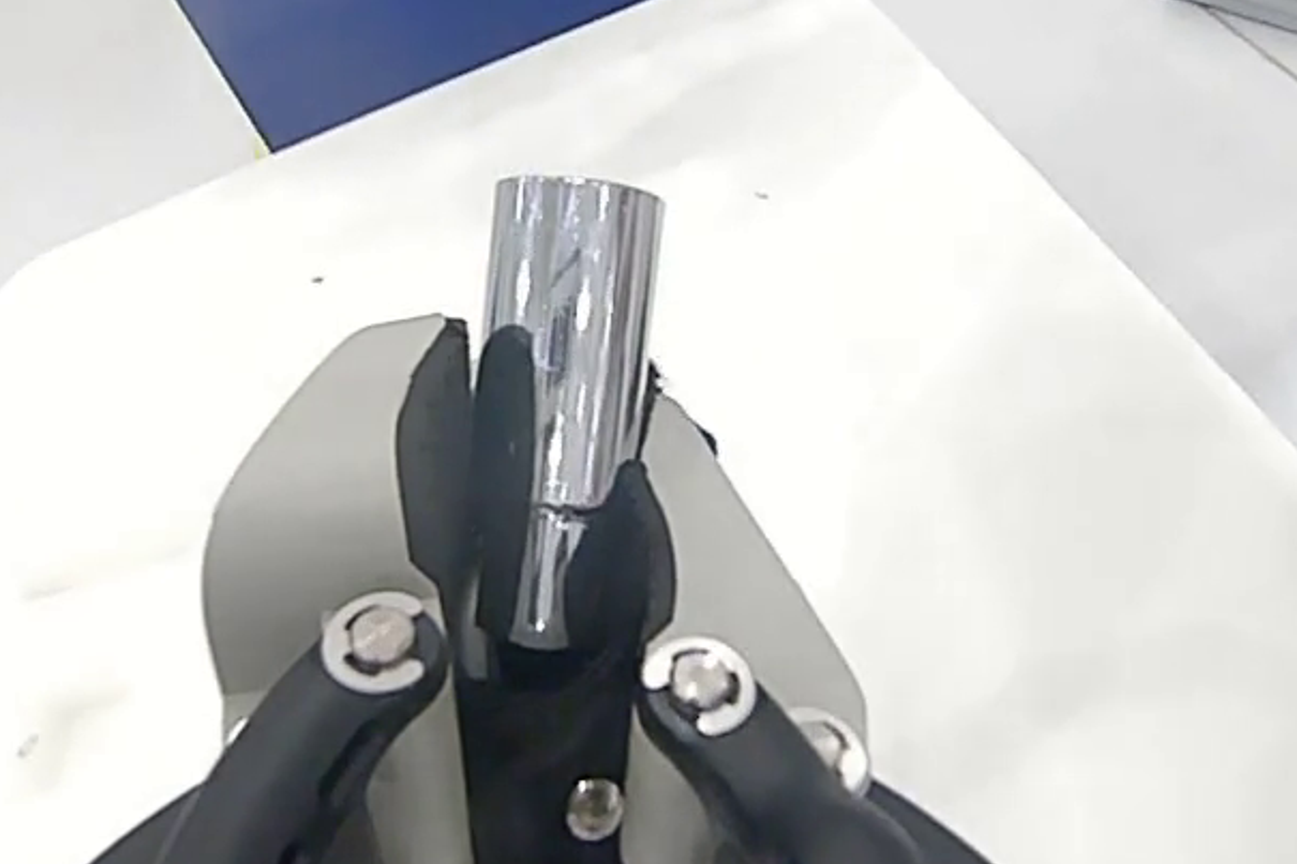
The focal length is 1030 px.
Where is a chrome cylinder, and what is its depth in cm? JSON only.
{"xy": [577, 245], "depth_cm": 11.3}
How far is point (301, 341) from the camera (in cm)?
56.7
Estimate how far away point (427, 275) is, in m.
0.570
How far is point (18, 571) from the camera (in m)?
0.476
